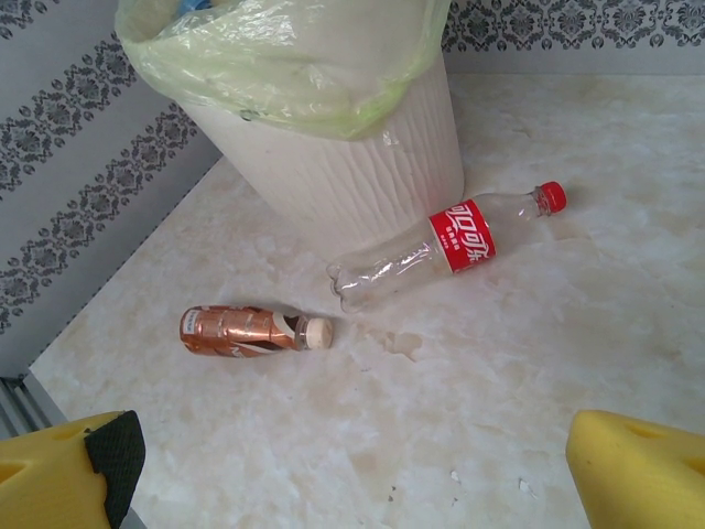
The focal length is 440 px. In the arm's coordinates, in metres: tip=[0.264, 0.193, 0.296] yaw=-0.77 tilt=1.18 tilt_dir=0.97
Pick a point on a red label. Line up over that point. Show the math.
Red label: at (461, 228)
Spot straight below the gripper: below the image
Error right in the image ~ 0.022 m
Error up in the image ~ 0.258 m
Image right, in the arm's axes = (cos(yaw), sin(yaw)) = (cos(-0.77), sin(-0.77)) = (0.718, -0.696)
Image up, in the arm's axes = (-sin(yaw), cos(yaw)) = (0.696, 0.718)
Move = error right * image right + error up * image up = 0.022 * (0.718, -0.696) + 0.258 * (0.696, 0.718) = (0.195, 0.170) m
New position = tip + move = (0.264, 0.193) + (0.195, 0.170) = (0.459, 0.363) m
Length of the move = sqrt(0.195**2 + 0.170**2) = 0.259 m
Lined up before the move (within 0.02 m)? 0.259 >= 0.02, so no
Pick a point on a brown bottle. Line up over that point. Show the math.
Brown bottle: at (214, 331)
Spot straight below the gripper: below the image
Error right in the image ~ -0.247 m
Error up in the image ~ 0.212 m
Image right, in the arm's axes = (cos(yaw), sin(yaw)) = (cos(-0.77), sin(-0.77)) = (0.718, -0.696)
Image up, in the arm's axes = (-sin(yaw), cos(yaw)) = (0.696, 0.718)
Move = error right * image right + error up * image up = -0.247 * (0.718, -0.696) + 0.212 * (0.696, 0.718) = (-0.030, 0.324) m
New position = tip + move = (0.264, 0.193) + (-0.030, 0.324) = (0.234, 0.517) m
Length of the move = sqrt((-0.030)**2 + 0.324**2) = 0.325 m
Lined up before the move (within 0.02 m)? 0.325 >= 0.02, so no
